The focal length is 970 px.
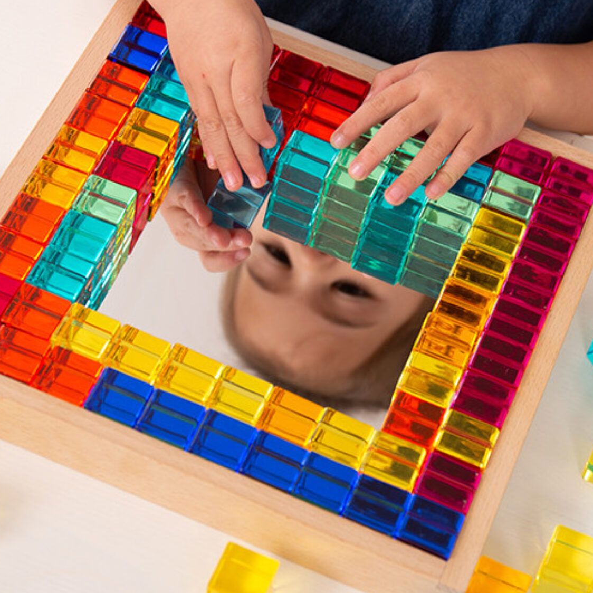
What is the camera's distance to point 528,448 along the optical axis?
0.73m

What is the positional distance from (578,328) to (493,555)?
0.68ft

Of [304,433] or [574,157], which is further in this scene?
[574,157]

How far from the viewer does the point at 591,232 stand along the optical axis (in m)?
0.75

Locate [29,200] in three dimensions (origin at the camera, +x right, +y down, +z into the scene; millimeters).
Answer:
(-186, -67, 673)

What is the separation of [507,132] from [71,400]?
0.42 meters

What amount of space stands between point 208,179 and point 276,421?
0.25 meters

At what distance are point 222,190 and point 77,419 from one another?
0.25 m

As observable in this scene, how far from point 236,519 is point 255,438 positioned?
0.06 metres

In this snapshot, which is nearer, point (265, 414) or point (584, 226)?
point (265, 414)

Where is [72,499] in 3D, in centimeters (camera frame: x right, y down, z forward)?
(-15, 14, 64)

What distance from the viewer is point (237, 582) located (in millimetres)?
618

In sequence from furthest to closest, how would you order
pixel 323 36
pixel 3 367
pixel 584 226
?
pixel 323 36 → pixel 584 226 → pixel 3 367

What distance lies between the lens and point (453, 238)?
75 cm

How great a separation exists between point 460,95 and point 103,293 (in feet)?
1.09

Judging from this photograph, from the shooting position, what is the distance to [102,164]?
2.30 feet

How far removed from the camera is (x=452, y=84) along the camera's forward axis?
0.80 meters

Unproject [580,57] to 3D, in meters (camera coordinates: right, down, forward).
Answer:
(0.26, -0.22, 0.89)

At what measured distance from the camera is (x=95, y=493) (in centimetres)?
65

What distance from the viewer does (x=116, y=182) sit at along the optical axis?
0.70 metres

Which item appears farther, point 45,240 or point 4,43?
point 4,43

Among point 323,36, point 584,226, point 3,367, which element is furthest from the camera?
point 323,36

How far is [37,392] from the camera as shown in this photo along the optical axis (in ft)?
1.99
